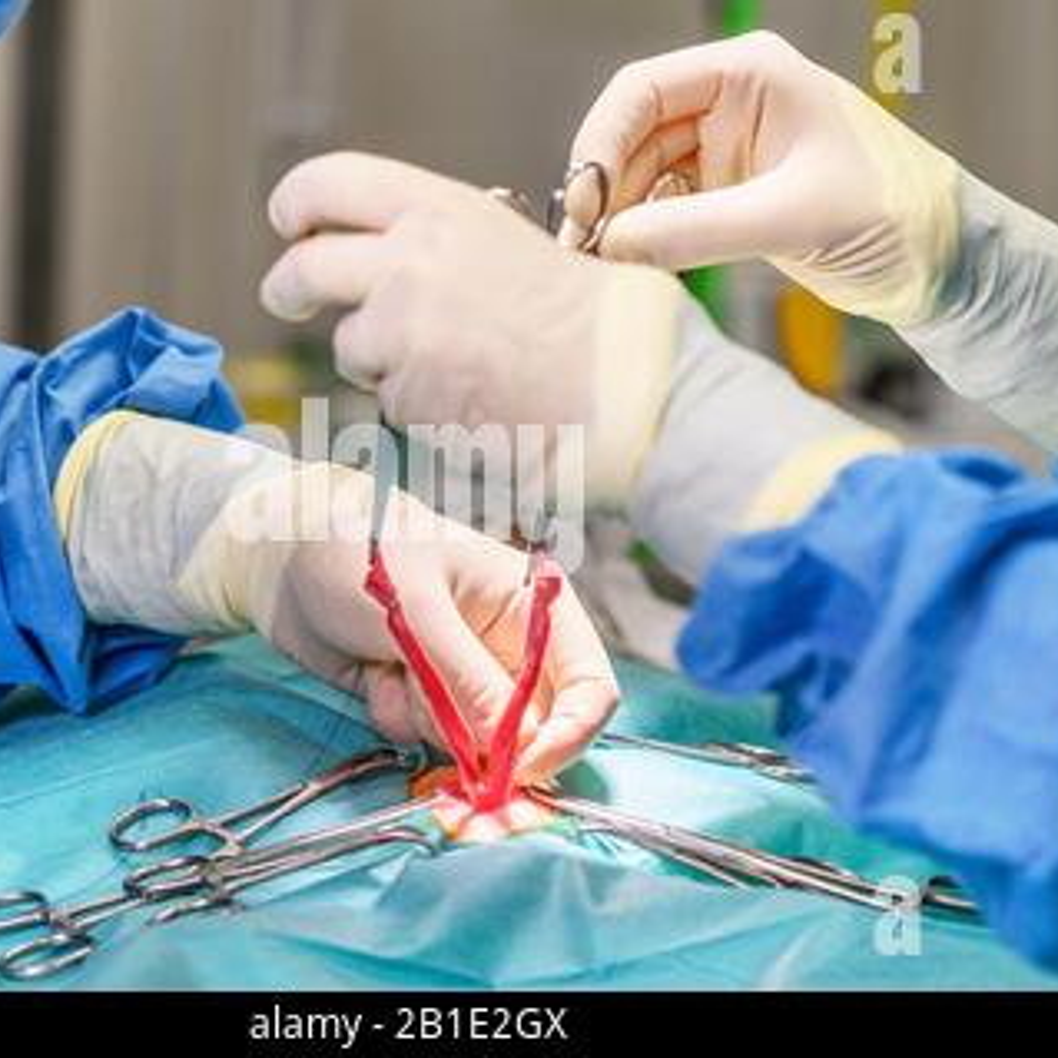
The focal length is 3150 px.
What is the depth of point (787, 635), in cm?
93.0
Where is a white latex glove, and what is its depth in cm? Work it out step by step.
Position in the image: (310, 578)
Edge pixels: (64, 472), (615, 704)
Size in pixels = √((615 − 64)² + (704 − 472)²) = 598 px
Physical size ≈ 23.5 cm
Depth = focal length × physical size ÷ size in pixels = 3150 × 23.5 ÷ 598 = 123.8 cm
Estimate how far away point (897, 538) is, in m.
0.907
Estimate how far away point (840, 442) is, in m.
0.945
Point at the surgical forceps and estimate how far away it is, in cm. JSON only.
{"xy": [167, 893], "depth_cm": 111.5}
